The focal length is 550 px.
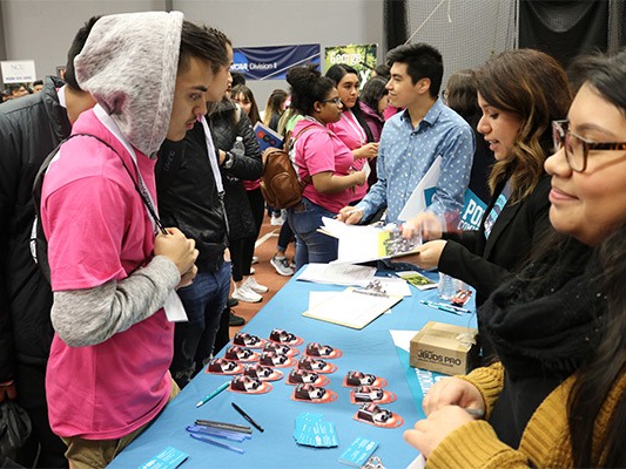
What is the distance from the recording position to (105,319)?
3.66ft

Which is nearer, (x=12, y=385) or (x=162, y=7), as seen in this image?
(x=12, y=385)

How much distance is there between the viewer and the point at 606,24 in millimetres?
6713

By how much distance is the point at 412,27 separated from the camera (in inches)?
328

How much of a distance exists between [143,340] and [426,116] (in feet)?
5.89

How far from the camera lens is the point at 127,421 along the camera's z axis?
129 cm

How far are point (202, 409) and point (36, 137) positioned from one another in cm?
91

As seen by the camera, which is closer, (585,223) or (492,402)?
(585,223)

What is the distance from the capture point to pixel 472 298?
7.18ft

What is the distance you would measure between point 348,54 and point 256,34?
98.6 inches

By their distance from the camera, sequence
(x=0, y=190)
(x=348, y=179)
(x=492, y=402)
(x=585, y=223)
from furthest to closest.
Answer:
(x=348, y=179), (x=0, y=190), (x=492, y=402), (x=585, y=223)

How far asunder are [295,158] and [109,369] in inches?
90.9

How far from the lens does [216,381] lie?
155 centimetres

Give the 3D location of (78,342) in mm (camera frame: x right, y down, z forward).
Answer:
(-480, 222, 1118)

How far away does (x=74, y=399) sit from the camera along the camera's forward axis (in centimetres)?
126

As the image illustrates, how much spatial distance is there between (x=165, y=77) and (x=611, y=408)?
1.04m

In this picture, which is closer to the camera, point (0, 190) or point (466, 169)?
point (0, 190)

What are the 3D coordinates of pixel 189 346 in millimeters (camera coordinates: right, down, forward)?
(-484, 440, 2157)

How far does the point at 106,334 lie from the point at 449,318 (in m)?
1.28

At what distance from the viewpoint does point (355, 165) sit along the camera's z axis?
3643 millimetres

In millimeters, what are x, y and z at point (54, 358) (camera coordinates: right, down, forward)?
(-609, 292, 1288)

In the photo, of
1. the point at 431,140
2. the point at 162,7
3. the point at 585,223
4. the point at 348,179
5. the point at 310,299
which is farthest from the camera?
the point at 162,7

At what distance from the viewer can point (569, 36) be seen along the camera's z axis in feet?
22.4
